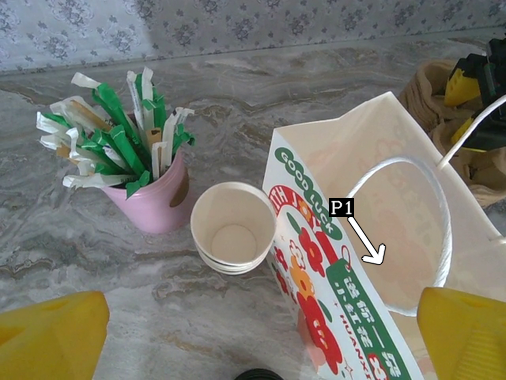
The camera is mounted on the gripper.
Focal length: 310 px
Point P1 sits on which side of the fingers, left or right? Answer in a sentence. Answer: Relative to the gripper, point P1 is on the right.
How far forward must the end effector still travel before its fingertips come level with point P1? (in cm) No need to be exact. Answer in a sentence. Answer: The along-axis distance from the fingertips to point P1 works out to 23 centimeters.
